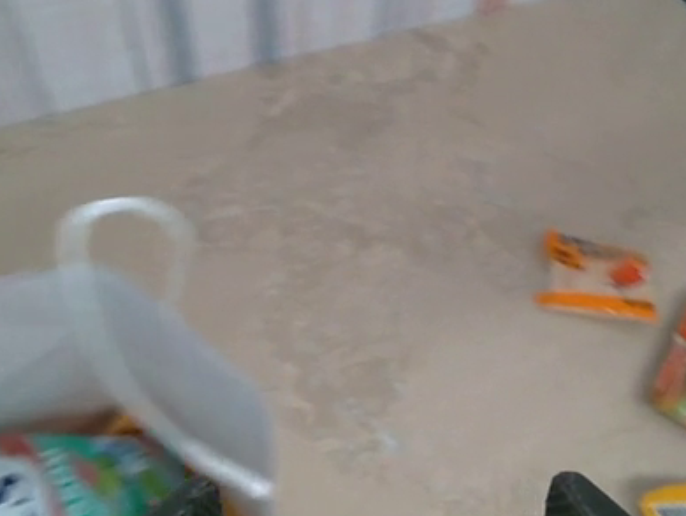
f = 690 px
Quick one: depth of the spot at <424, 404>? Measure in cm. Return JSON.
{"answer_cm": 51.5}
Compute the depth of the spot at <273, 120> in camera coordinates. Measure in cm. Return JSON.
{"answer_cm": 65.7}
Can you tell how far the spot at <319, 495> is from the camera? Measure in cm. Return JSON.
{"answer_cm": 47.4}
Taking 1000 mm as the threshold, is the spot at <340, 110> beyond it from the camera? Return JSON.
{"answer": false}
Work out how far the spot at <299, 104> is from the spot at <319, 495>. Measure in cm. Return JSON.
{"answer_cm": 37.1}
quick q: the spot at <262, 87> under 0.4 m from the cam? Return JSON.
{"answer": false}
